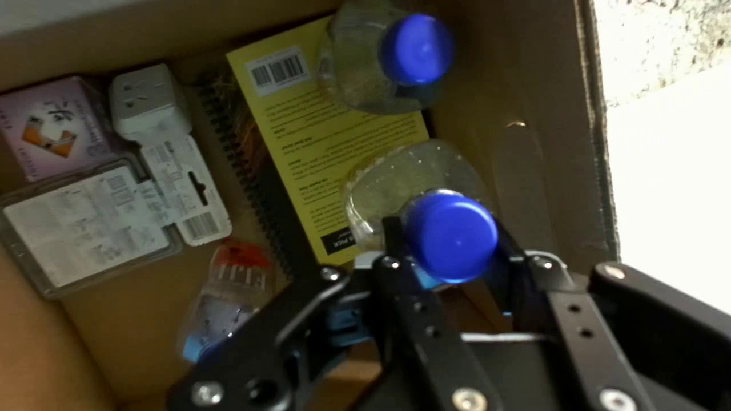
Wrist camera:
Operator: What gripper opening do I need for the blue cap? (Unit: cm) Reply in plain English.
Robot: My estimate is 3.1 centimeters.
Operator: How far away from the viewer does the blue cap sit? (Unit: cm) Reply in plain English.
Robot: The blue cap sits about 14.7 centimeters away.
